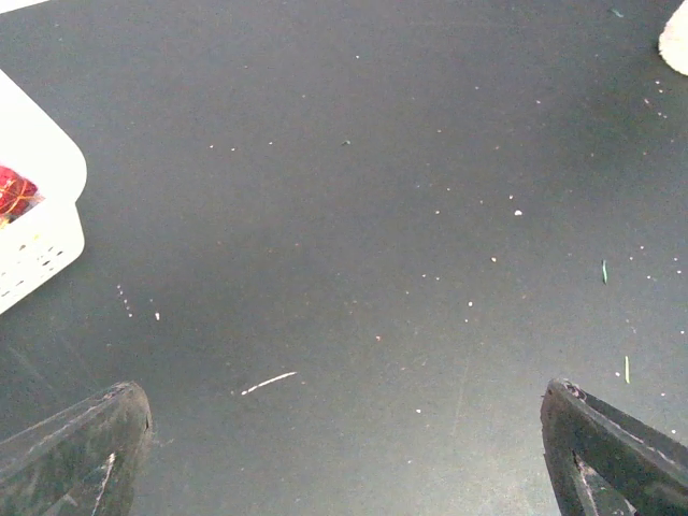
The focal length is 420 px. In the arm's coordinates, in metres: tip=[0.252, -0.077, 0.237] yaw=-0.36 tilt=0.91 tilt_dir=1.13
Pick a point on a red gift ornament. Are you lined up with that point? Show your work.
Red gift ornament: pixel (17, 190)
Going straight down, the gripper lands at: (315, 449)
Offset right in the picture ≈ -0.238 m
Offset up in the picture ≈ 0.176 m
Picture right, in the arm's axes = (cos(yaw), sin(yaw)) = (cos(-0.36), sin(-0.36)) = (0.936, -0.352)
Picture up, in the arm's axes = (-sin(yaw), cos(yaw)) = (0.352, 0.936)
Move = offset right × picture right + offset up × picture up = -0.238 × (0.936, -0.352) + 0.176 × (0.352, 0.936) = (-0.161, 0.249) m
Goal = tip + move = (0.252, -0.077) + (-0.161, 0.249) = (0.091, 0.172) m
Distance to move = √((-0.161)² + 0.249²) = 0.297 m
Lined up (within 0.02 m)? 0.297 ≥ 0.02, so no
